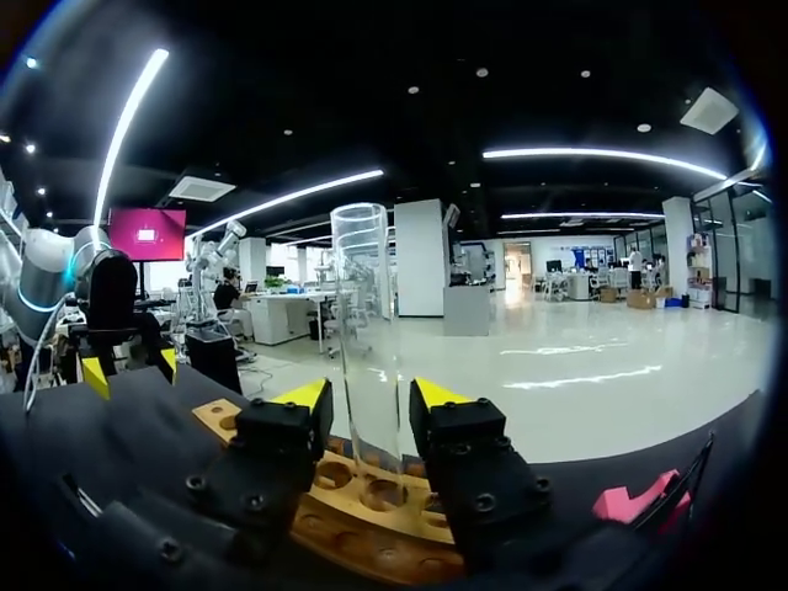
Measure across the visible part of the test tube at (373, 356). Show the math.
Physical span ≈ 2.3 cm
Endpoints: (342, 359), (398, 354)
Span in pixels = sqrt((398 - 342)^2 + (359 - 354)^2) = 56 px
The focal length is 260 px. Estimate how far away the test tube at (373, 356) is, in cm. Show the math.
Depth = focal length * physical span / span in pixels = 260 * 2.3 / 56 = 10.7 cm
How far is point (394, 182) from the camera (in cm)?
414.3
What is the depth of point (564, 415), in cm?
131.0
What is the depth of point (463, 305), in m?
3.591
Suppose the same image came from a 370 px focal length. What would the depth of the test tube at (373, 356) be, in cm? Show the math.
Depth = focal length * physical span / span in pixels = 370 * 2.3 / 56 = 15.2 cm
